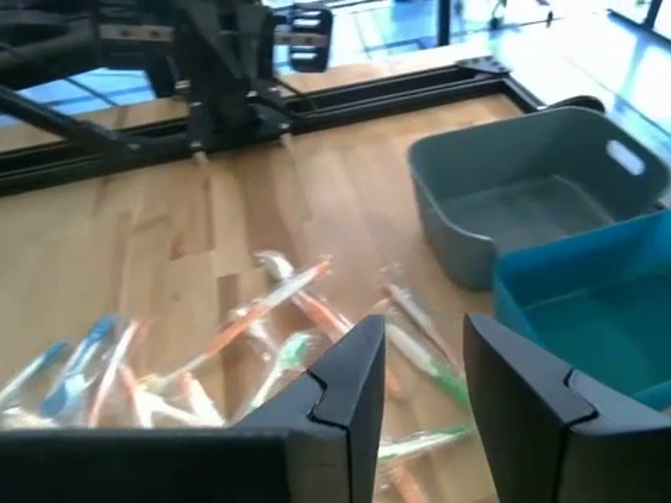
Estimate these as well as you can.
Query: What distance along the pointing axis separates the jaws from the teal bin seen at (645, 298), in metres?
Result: The teal bin seen at (645, 298): 0.242 metres.
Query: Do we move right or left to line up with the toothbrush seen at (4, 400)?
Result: Left, judging by the image.
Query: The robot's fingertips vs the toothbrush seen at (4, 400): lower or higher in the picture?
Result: The robot's fingertips are higher in the picture.
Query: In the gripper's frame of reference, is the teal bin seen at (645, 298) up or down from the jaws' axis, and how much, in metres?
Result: It's 0.112 metres down in the gripper's frame.
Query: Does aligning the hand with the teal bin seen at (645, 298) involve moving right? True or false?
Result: true
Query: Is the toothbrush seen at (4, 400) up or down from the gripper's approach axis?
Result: Move the gripper down.
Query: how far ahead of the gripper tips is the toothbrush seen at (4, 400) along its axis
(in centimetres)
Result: 17.7 centimetres more.
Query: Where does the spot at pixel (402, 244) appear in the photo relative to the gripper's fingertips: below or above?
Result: The spot at pixel (402, 244) appears above the gripper's fingertips in the photo.
